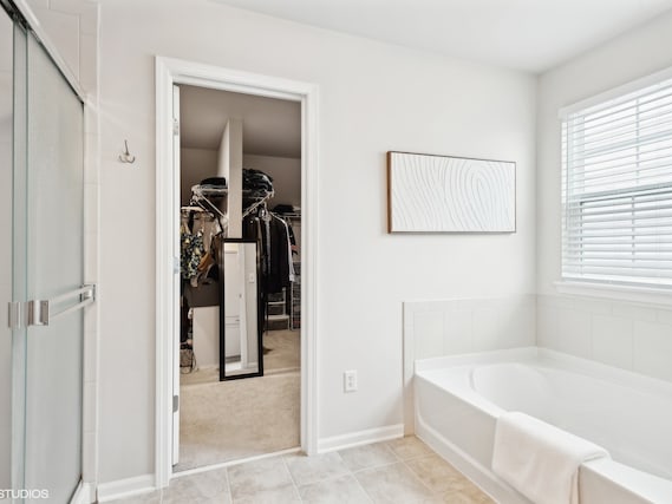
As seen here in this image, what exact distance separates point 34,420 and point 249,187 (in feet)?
9.81

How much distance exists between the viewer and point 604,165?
2.36 metres

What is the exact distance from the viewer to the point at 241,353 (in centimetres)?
335

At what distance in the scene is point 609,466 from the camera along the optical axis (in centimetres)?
132

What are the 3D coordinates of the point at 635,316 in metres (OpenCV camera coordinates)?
(1.68, 0.36, 2.17)

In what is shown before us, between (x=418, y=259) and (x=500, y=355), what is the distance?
0.93 m

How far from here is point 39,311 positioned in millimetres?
1175

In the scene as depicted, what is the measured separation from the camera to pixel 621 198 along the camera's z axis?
7.44 feet

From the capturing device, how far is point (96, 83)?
172 centimetres

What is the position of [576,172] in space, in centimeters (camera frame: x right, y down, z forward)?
(157, -52, 252)

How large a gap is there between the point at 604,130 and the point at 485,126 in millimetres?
673

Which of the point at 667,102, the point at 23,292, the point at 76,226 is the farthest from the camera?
the point at 667,102

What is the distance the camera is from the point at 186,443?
87.4 inches

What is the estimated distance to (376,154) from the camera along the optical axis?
2.26 meters

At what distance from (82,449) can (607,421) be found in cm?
264

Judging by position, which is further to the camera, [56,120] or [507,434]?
[507,434]

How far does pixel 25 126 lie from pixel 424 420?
2300 mm

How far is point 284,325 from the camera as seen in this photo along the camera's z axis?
4.87 meters

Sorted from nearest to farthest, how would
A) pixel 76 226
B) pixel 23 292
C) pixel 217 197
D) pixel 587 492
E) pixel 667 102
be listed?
1. pixel 23 292
2. pixel 587 492
3. pixel 76 226
4. pixel 667 102
5. pixel 217 197

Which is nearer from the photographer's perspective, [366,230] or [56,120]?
[56,120]

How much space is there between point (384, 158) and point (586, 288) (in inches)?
59.9

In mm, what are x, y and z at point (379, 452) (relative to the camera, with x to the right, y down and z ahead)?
(243, 1121, 2137)
